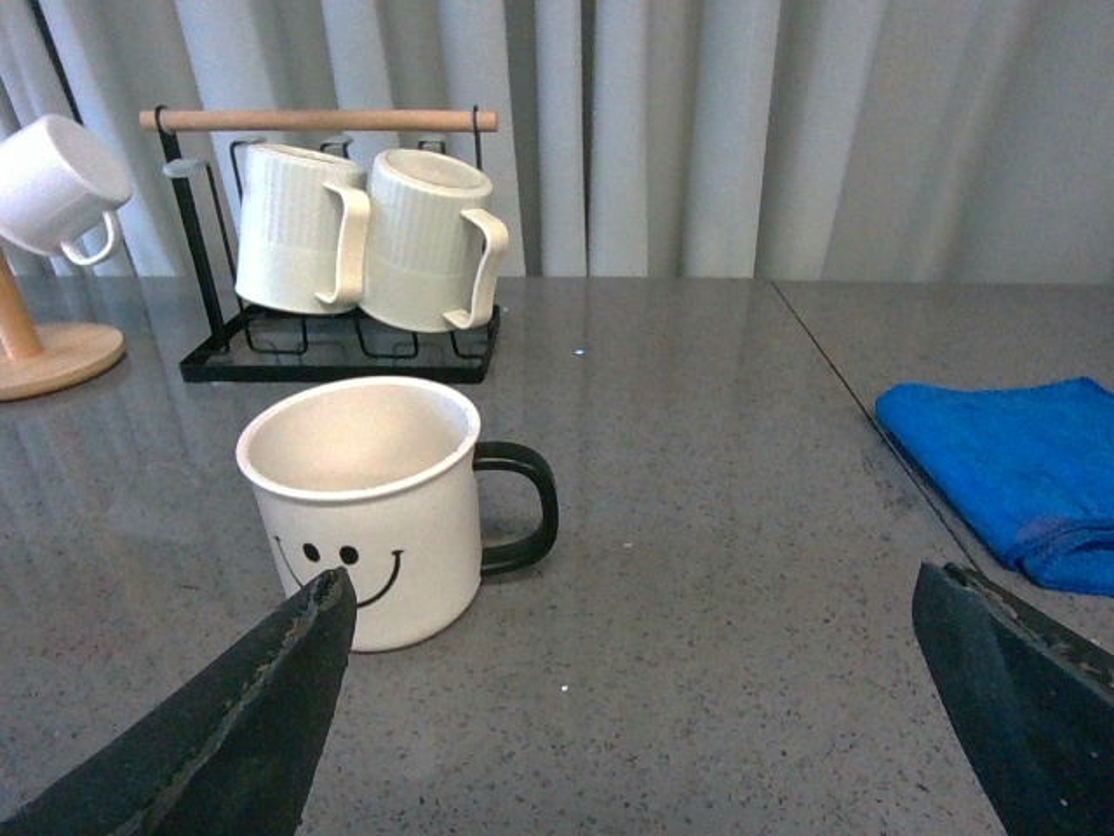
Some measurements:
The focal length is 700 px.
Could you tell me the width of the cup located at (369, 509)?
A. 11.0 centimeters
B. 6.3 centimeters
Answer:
A. 11.0 centimeters
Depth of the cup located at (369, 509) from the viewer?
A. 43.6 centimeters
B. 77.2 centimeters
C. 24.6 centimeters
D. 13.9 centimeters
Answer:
C. 24.6 centimeters
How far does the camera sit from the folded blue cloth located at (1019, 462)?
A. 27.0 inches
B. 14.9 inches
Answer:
B. 14.9 inches
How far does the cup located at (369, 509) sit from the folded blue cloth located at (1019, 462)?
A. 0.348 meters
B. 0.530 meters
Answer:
A. 0.348 meters
